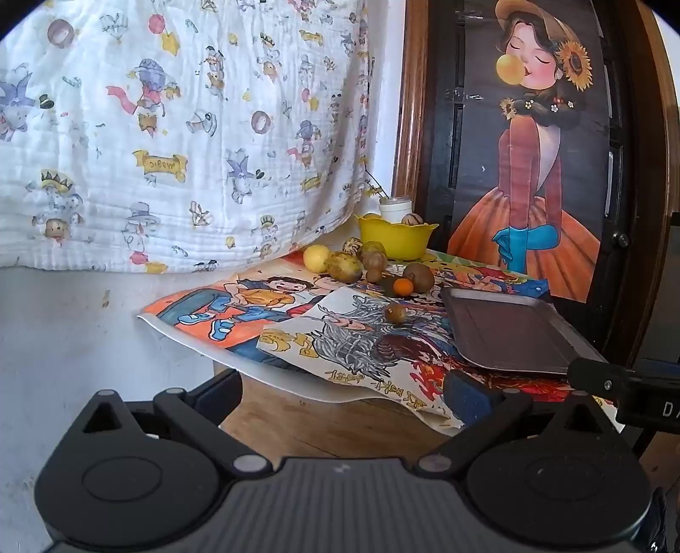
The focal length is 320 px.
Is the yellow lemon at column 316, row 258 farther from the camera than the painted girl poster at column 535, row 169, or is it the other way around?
the painted girl poster

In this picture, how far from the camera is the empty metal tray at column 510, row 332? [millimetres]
~386 millimetres

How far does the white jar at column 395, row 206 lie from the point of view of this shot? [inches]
~28.2 inches

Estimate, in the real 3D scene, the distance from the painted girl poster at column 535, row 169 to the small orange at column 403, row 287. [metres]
~0.805 metres

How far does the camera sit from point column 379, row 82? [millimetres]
~787 millimetres

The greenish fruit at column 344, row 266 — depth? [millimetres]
~515 millimetres

